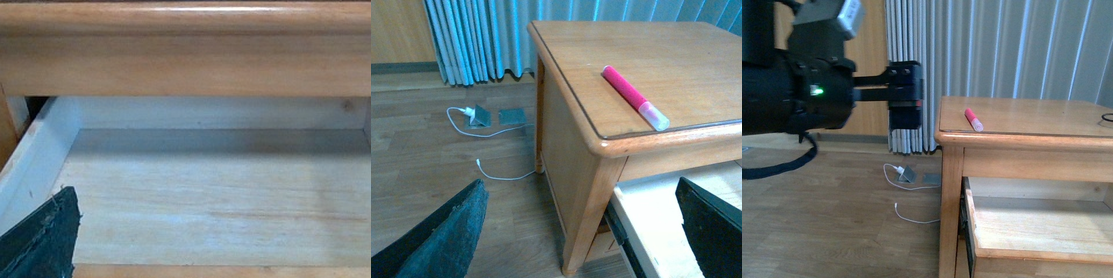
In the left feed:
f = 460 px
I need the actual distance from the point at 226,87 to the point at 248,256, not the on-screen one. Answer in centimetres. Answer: 14.5
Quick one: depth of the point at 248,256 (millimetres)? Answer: 401
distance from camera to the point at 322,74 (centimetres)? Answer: 38.0
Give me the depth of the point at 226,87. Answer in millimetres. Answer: 396
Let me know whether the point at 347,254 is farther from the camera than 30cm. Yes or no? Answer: yes
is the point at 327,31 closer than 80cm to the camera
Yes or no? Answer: yes
